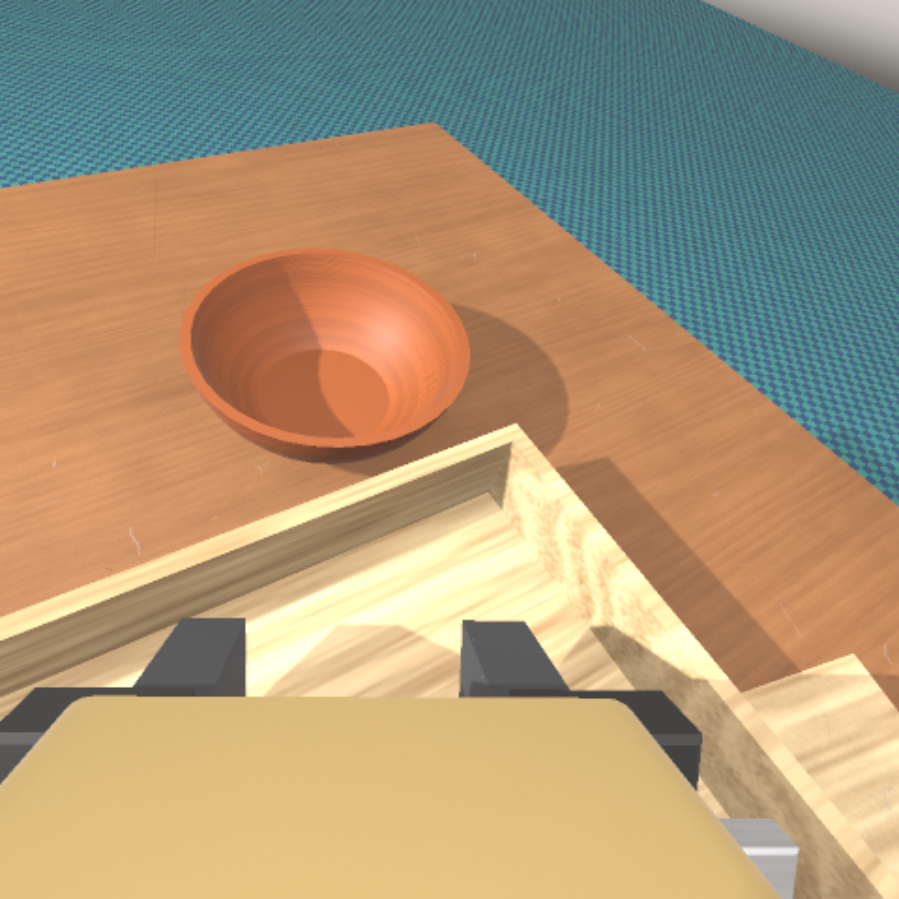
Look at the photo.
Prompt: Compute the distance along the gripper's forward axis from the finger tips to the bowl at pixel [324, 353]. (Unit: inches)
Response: 3.6

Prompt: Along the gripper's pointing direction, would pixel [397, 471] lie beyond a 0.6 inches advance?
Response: yes

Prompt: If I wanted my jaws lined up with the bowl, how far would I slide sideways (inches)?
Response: 0.4 left

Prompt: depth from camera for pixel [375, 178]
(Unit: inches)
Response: 11.6

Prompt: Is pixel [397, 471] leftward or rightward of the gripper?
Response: right

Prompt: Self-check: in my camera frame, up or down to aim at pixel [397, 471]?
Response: up

